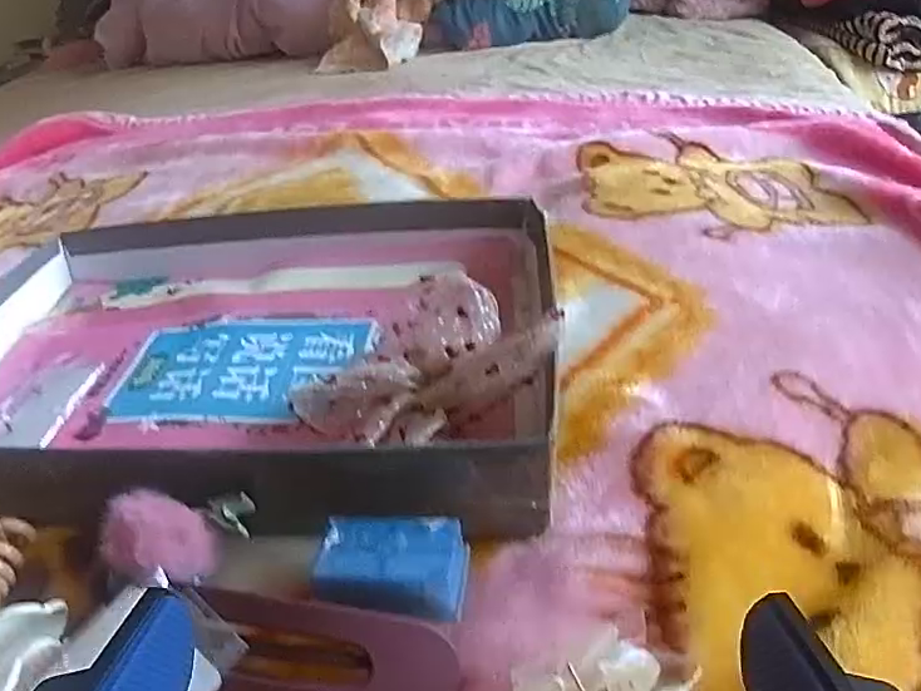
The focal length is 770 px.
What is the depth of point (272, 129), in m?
0.738
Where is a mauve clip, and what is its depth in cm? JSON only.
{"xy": [338, 671], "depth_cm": 20.2}
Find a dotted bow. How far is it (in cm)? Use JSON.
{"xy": [422, 364], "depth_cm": 30.0}
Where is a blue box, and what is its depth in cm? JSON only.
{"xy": [393, 564], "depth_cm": 21.6}
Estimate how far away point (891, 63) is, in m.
1.262
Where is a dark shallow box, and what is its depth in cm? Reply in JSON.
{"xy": [221, 485], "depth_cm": 24.4}
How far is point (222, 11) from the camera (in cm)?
127.5
